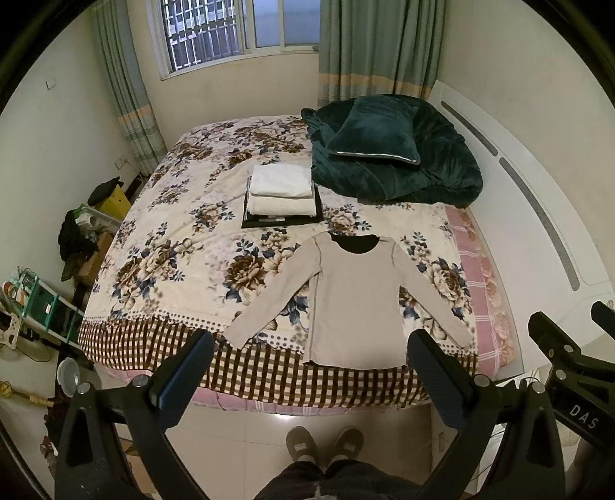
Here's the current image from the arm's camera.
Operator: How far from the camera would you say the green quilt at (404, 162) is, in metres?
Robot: 0.844m
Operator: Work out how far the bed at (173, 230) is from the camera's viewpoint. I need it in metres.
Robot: 0.882m
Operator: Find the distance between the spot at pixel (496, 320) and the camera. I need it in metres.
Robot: 0.663m
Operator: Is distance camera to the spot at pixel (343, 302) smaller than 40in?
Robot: yes
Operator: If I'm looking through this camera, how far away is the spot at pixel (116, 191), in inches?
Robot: 52.7in
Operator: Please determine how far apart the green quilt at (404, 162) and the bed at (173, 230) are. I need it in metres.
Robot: 1.006m
